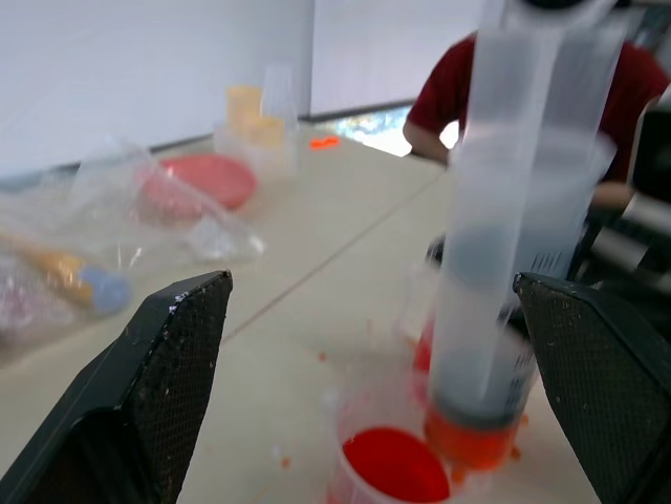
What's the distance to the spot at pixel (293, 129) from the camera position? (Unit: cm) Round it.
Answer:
Estimated at 75cm.
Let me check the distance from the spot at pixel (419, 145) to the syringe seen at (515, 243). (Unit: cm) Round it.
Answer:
About 98cm apart.
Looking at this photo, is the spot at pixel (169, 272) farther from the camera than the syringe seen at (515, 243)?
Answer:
Yes.
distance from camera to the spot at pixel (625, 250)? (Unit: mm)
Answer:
Maybe 147mm.
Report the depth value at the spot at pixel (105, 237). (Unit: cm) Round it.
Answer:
Around 39cm.
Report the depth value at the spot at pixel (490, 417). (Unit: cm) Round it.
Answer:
That's 16cm.
